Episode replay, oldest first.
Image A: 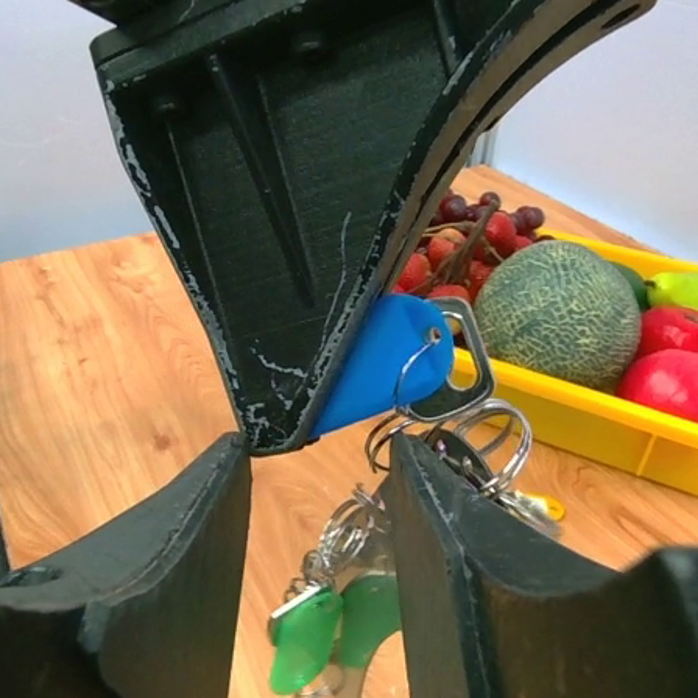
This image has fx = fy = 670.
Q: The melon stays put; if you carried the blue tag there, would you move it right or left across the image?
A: right
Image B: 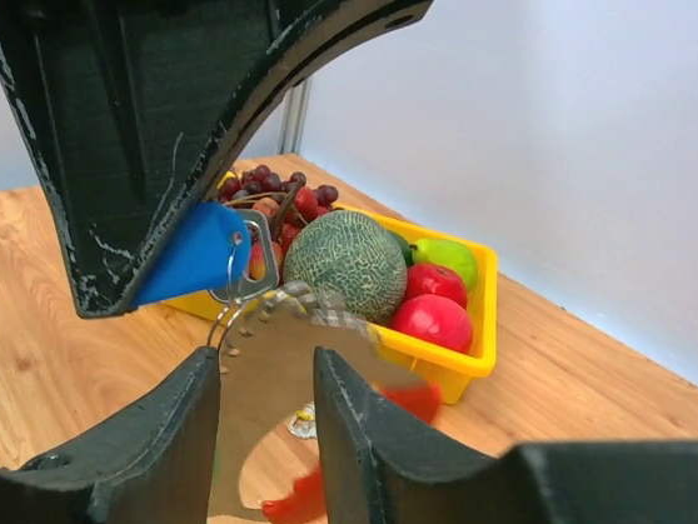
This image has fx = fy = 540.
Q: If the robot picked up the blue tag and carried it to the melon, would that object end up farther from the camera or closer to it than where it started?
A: farther
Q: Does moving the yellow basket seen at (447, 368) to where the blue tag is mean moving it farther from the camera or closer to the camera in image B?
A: closer
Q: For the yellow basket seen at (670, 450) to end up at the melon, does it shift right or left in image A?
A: left
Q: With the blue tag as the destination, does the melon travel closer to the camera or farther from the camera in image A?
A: closer
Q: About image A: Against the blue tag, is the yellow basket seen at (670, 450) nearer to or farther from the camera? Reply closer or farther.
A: farther
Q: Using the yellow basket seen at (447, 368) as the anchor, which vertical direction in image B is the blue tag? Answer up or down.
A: up
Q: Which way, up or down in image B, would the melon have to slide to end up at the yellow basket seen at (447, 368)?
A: down
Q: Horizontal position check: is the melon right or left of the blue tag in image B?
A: right
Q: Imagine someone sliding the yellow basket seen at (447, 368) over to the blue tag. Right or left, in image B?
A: left
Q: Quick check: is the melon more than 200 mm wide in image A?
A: no
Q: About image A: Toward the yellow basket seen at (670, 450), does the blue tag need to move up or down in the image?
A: down
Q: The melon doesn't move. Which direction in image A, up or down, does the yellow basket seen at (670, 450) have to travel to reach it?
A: up
